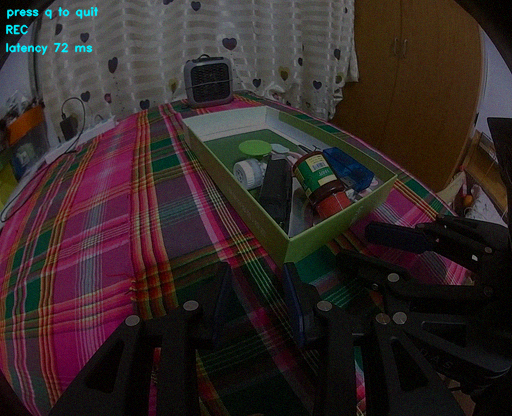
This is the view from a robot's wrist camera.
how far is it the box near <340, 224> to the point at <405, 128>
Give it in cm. 88cm or so.
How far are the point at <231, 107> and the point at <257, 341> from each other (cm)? That's roughly 47cm.
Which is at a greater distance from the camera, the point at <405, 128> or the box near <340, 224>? The point at <405, 128>, I'd say.
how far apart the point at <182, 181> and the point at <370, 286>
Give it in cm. roughly 20cm
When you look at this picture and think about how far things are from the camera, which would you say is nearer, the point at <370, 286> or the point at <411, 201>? The closer one is the point at <370, 286>.
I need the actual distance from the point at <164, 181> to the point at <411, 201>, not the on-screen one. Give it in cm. I'd say 29cm.
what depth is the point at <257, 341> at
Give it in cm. Approximately 10cm.
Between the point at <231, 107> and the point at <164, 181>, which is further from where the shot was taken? The point at <231, 107> is further away.
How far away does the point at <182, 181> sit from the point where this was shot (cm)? It's 20cm away.
